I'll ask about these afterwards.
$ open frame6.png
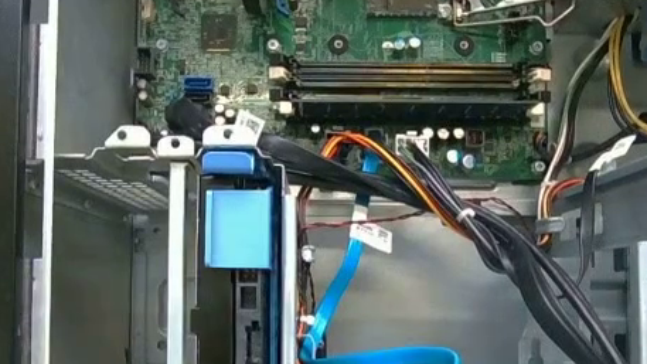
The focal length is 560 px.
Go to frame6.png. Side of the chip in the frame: left.
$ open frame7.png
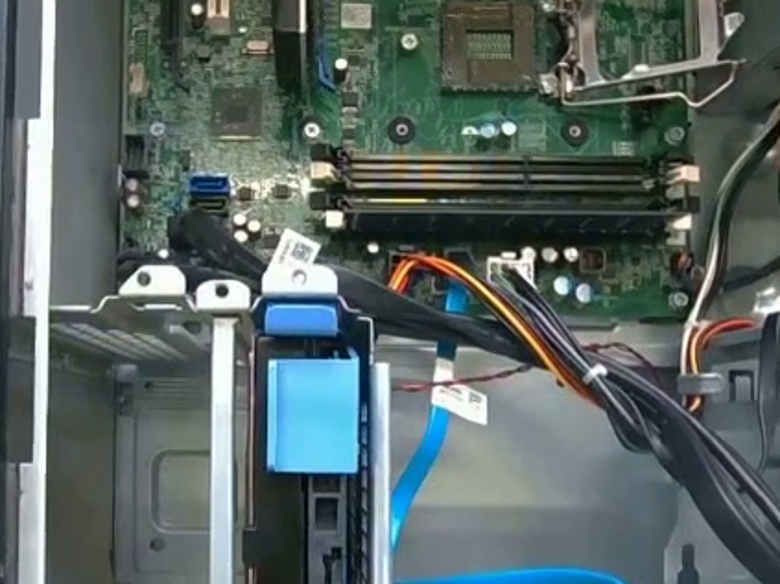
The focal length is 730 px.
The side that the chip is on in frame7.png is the left.
